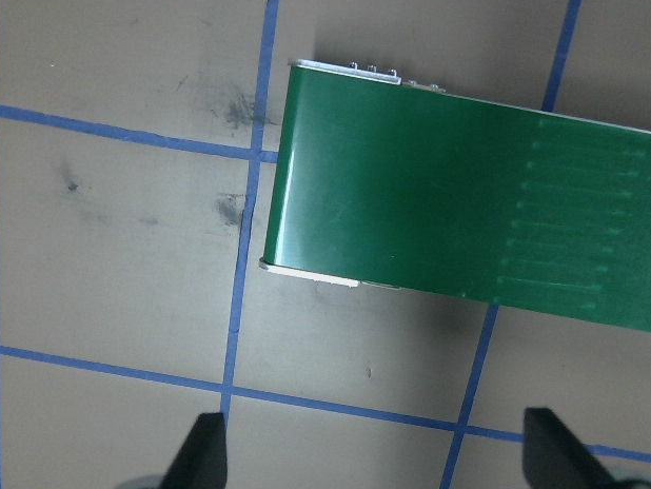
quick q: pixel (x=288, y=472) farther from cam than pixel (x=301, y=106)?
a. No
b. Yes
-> b
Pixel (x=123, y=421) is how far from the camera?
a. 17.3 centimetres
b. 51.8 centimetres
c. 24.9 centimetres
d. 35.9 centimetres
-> b
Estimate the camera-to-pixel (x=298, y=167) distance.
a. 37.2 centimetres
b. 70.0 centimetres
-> a
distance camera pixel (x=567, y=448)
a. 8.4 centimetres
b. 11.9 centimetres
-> b
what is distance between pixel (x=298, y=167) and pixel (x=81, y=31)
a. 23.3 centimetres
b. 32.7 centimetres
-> a
